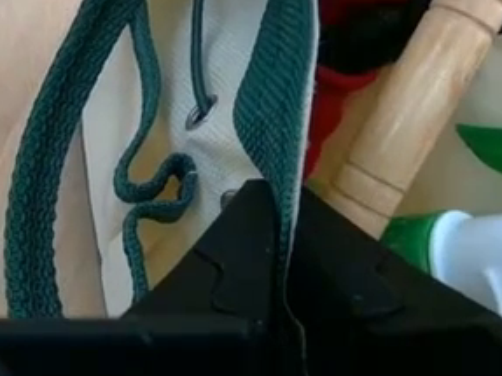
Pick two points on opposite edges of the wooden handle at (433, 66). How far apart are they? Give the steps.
True size: about 1.8 cm
Opposite edges: (405, 49), (468, 87)
Size in pixels = sqrt((468 - 405)^2 + (87 - 49)^2) = 74 px
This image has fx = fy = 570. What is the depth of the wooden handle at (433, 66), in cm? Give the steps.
Depth = focal length * true size / size in pixels = 570 * 1.8 / 74 = 13.9 cm
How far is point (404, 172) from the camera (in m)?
0.128
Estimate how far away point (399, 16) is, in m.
0.145
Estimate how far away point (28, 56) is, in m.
0.251
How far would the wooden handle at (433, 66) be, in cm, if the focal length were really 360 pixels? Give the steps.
Depth = focal length * true size / size in pixels = 360 * 1.8 / 74 = 8.8 cm
